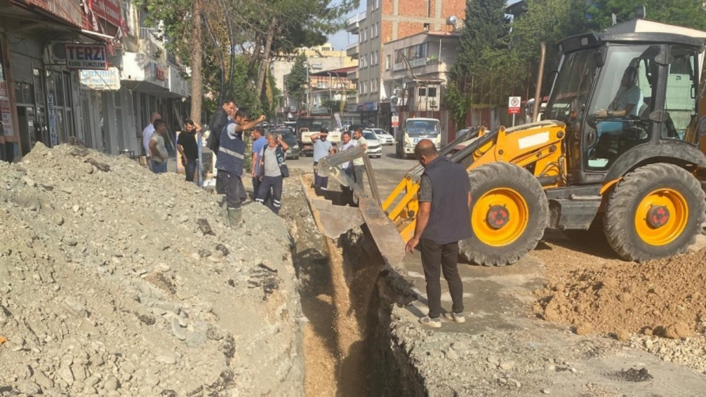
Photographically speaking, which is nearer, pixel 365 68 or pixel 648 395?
pixel 648 395

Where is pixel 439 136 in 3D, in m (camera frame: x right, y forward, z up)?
(4.07, 26.52, 2.93)

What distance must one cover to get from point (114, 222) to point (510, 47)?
3909cm

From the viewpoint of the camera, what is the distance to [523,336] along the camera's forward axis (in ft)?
15.1

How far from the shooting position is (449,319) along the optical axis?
5.05 m

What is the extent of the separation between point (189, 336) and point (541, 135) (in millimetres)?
4724

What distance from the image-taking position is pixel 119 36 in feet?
48.0

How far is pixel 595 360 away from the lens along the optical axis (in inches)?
161

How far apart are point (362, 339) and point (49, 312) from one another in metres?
3.71

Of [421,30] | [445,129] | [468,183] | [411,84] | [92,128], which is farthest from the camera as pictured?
[421,30]

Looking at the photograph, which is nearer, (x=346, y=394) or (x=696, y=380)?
(x=696, y=380)

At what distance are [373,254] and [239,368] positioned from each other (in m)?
2.43

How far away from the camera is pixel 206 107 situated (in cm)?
2625

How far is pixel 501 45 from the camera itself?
42.9m

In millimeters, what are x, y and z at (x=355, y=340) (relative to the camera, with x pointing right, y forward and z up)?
(29, 6664, -1683)

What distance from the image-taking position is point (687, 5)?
79.4 ft

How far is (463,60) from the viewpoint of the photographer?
4300 cm

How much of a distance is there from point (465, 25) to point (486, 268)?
133 feet

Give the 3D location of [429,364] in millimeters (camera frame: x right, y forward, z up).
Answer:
(568, 4180, -1232)

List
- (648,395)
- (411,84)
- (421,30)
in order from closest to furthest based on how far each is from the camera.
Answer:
(648,395)
(411,84)
(421,30)

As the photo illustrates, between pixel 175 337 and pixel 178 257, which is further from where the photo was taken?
pixel 178 257

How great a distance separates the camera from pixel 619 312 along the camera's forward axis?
190 inches

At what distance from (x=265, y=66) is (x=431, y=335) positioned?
2271cm
